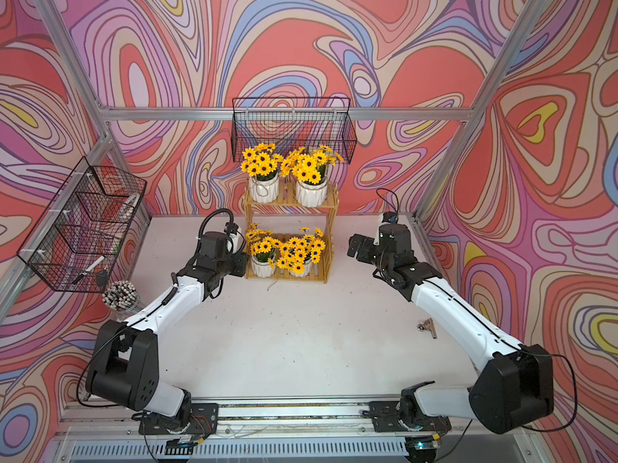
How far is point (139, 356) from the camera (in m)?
0.429
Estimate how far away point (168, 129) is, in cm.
97.1
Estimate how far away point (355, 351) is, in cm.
86.1
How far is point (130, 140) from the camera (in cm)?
99.0
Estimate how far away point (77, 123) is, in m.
0.835
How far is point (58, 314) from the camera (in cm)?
75.4
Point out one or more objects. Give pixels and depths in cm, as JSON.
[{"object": "clear cup of pencils", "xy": [121, 296], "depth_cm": 77.1}, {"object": "wooden two-tier shelf", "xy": [286, 239], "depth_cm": 89.9}]
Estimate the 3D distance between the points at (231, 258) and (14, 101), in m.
0.597
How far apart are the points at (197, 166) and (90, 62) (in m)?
0.422
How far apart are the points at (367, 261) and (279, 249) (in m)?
0.273
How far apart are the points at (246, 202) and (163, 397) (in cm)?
55.7
